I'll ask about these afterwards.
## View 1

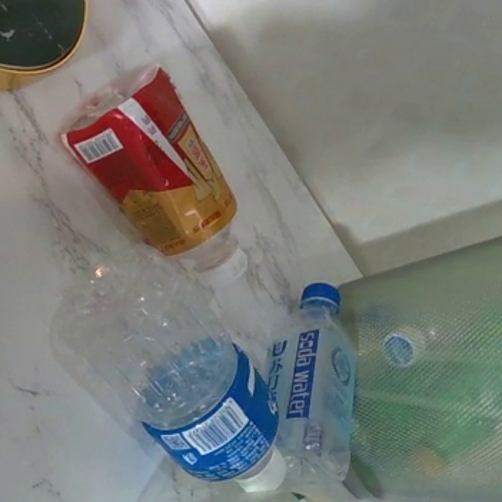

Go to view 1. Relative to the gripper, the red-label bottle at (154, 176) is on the left.
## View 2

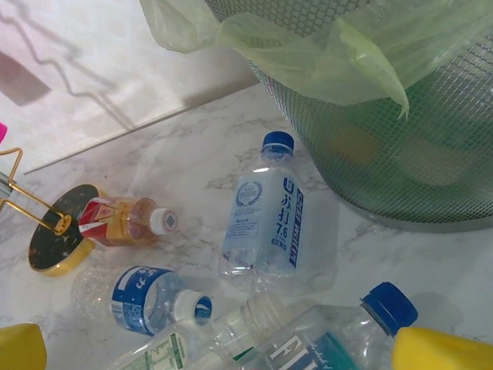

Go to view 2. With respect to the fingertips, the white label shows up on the left side of the frame.
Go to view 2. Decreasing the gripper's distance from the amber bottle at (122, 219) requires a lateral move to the left.
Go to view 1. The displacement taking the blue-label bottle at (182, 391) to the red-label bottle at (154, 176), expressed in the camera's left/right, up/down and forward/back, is 1.5 centimetres left, 10.9 centimetres up and 0.6 centimetres forward.
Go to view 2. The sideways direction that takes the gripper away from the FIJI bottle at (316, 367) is left.
